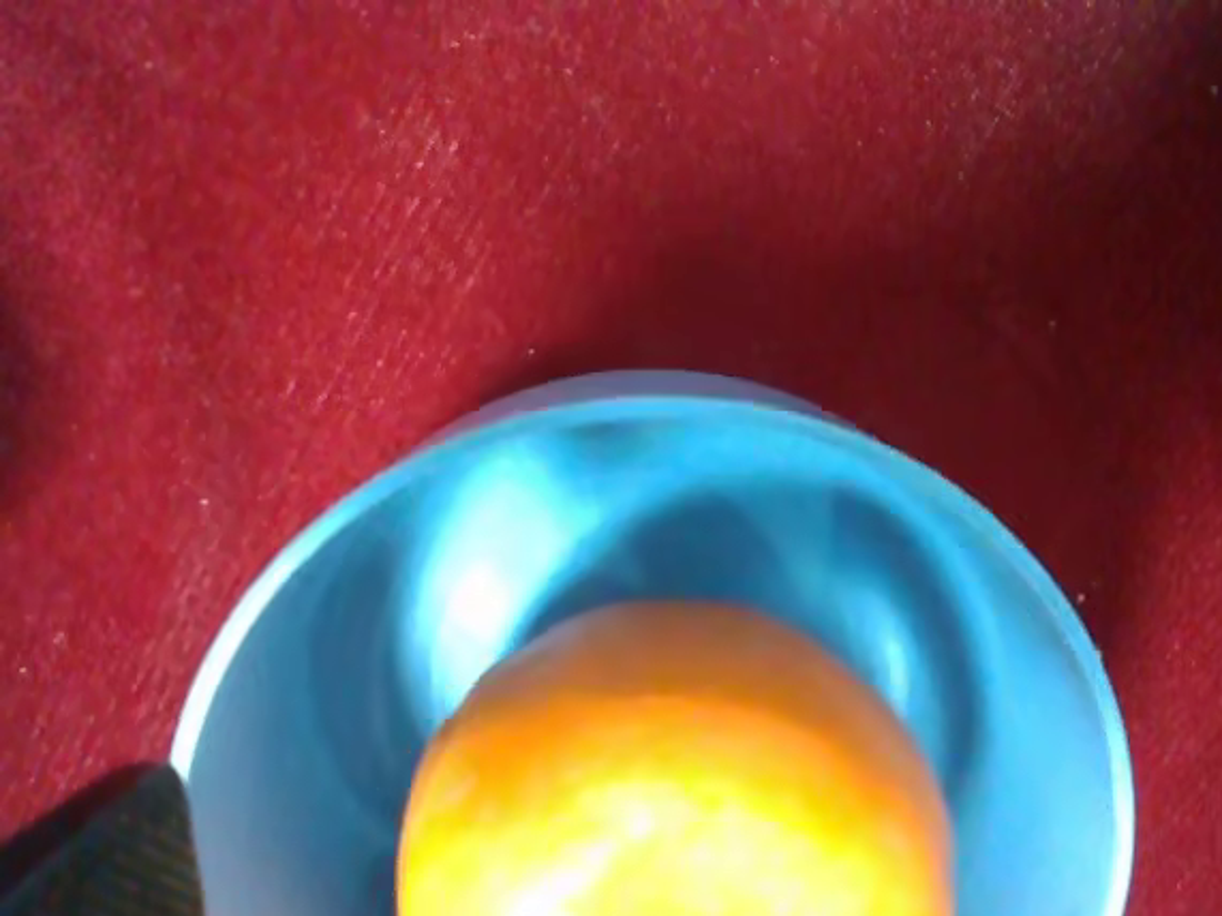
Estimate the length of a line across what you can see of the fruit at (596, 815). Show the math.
Real size ≈ 7.0 cm
Edges: (405, 815), (946, 815)
Size in pixels = 946 - 405 = 541 px
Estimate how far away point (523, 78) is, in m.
0.183
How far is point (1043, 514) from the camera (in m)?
0.206
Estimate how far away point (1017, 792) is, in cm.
18.6
